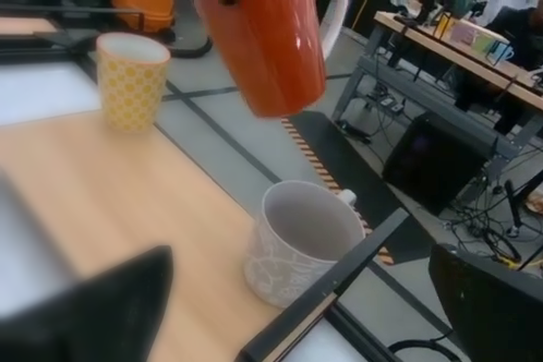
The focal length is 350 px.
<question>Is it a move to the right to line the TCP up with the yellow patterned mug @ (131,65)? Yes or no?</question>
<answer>no</answer>
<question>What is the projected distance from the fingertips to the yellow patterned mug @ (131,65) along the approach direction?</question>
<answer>Counting only the direction the gripper points, the yellow patterned mug @ (131,65) is ahead of the jaw tips by 0.329 m.</answer>
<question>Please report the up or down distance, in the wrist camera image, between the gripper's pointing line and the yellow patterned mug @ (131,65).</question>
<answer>In the wrist camera image, the vertical offset of the yellow patterned mug @ (131,65) from the gripper's pointing line is 0.056 m up.</answer>
